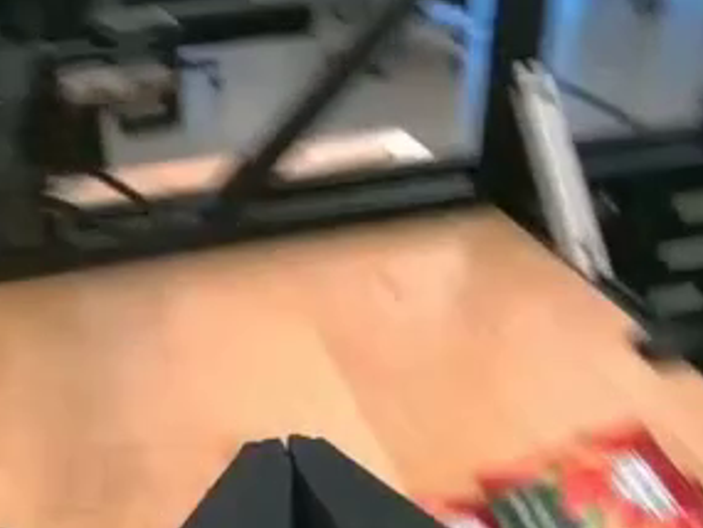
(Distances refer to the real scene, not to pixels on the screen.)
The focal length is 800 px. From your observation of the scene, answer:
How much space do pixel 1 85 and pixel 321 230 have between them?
12.48 inches

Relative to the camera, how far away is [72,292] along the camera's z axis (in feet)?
1.746

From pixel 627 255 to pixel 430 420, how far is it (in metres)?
0.344

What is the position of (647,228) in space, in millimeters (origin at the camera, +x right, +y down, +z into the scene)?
(232, -27, 698)

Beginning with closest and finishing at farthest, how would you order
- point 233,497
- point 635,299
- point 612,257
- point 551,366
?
1. point 233,497
2. point 551,366
3. point 635,299
4. point 612,257

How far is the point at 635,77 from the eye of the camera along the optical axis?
3360 mm

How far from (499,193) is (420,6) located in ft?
0.506

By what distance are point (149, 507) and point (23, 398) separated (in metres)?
0.120

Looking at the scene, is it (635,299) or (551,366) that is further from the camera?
(635,299)

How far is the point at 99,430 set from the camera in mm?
407

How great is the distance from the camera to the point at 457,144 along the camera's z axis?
0.678m

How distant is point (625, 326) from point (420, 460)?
0.178 meters

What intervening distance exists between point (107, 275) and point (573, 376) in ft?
1.026

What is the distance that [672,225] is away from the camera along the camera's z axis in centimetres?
70.4

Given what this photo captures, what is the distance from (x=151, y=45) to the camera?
367mm

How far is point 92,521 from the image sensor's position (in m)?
0.350

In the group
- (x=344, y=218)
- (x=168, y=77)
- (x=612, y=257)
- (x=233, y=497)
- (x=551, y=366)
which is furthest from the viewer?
(x=612, y=257)

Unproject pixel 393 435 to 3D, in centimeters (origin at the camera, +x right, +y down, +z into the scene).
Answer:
(2.0, 8.8, 41.4)

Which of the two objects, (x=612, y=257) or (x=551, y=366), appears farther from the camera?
(x=612, y=257)

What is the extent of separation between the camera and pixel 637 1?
4465 mm

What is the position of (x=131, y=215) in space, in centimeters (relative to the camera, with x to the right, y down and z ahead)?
(-16.6, -3.7, 58.9)

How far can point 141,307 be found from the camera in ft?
1.698

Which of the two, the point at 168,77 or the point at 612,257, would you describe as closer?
the point at 168,77
